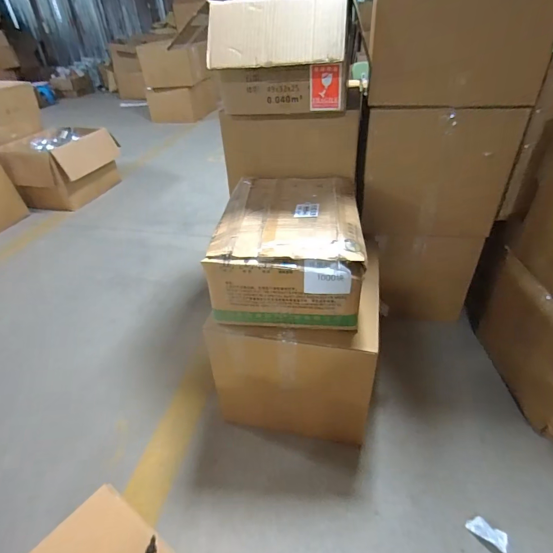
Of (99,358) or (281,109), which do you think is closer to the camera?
(281,109)

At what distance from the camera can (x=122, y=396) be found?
1.322 meters

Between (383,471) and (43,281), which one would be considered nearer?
(383,471)

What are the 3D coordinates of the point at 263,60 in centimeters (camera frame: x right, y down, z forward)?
(-3.0, -48.7, 81.8)

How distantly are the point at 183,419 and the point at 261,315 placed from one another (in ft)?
1.668

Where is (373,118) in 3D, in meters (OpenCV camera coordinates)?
(0.283, -0.461, 1.053)

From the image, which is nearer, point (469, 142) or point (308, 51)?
point (308, 51)

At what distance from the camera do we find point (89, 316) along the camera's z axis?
1.589 meters

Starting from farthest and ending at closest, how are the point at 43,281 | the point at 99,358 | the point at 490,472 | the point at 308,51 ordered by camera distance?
the point at 43,281 > the point at 99,358 > the point at 490,472 > the point at 308,51

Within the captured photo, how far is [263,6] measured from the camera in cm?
82.3

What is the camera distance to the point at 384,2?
35.29 inches

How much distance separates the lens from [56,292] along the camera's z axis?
1.723 m

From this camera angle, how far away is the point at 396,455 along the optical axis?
3.292 feet

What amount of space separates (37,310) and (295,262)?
146.6 centimetres

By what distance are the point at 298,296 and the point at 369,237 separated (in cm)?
56.8

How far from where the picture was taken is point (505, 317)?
44.70 inches

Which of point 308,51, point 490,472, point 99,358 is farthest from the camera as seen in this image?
point 99,358

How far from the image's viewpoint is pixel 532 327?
3.303 ft

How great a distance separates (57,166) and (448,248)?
8.182 feet

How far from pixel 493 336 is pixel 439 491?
55.8cm

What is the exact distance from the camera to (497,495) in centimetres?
90.1

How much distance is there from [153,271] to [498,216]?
153.9 centimetres

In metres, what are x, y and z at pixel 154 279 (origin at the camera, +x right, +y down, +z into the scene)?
(-0.616, 0.020, 1.799)
